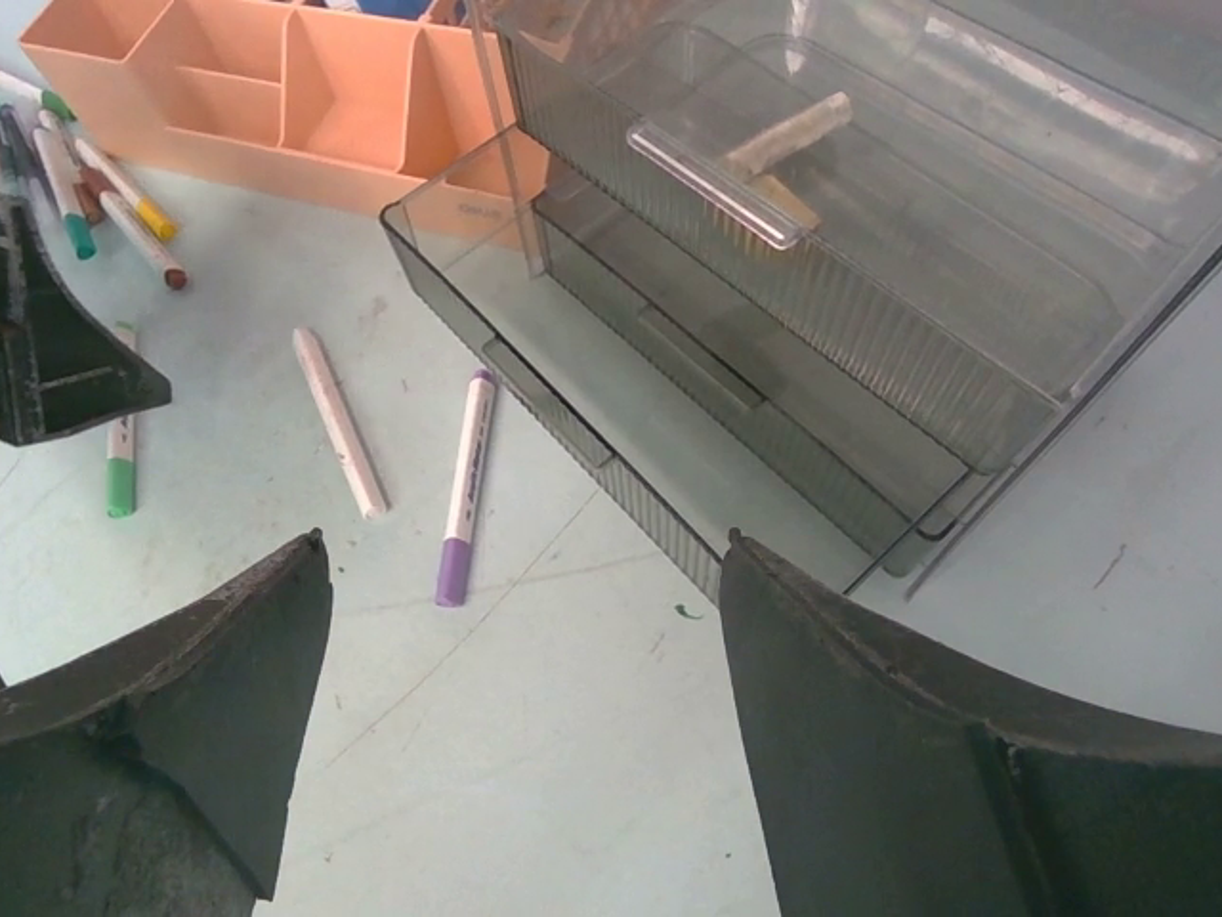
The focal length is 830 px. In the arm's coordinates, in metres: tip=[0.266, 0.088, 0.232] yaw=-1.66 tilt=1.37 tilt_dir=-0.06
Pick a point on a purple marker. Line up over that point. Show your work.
Purple marker: at (482, 390)
Spot straight below the gripper: (600, 740)
Error right in the image ≈ -0.052 m
Error up in the image ≈ 0.171 m
Image right, in the arm's axes = (cos(yaw), sin(yaw)) = (cos(-1.66), sin(-1.66)) = (-0.089, -0.996)
Image up, in the arm's axes = (-sin(yaw), cos(yaw)) = (0.996, -0.089)
Move = error right × image right + error up × image up = -0.052 × (-0.089, -0.996) + 0.171 × (0.996, -0.089) = (0.175, 0.037) m
Target = tip + move = (0.266, 0.088) + (0.175, 0.037) = (0.441, 0.125) m
Length of the move = √(0.175² + 0.037²) = 0.179 m
Lined up to begin with (within 0.02 m)? 0.179 ≥ 0.02, so no
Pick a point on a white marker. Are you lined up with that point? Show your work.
White marker: at (308, 348)
Spot straight below the gripper: (600, 740)
Error right in the image ≈ -0.149 m
Error up in the image ≈ 0.206 m
Image right, in the arm's axes = (cos(yaw), sin(yaw)) = (cos(-1.66), sin(-1.66)) = (-0.089, -0.996)
Image up, in the arm's axes = (-sin(yaw), cos(yaw)) = (0.996, -0.089)
Move = error right × image right + error up × image up = -0.149 × (-0.089, -0.996) + 0.206 × (0.996, -0.089) = (0.218, 0.130) m
Target = tip + move = (0.266, 0.088) + (0.218, 0.130) = (0.484, 0.218) m
Length of the move = √(0.218² + 0.130²) = 0.254 m
Lined up (within 0.02 m)? 0.254 ≥ 0.02, so no
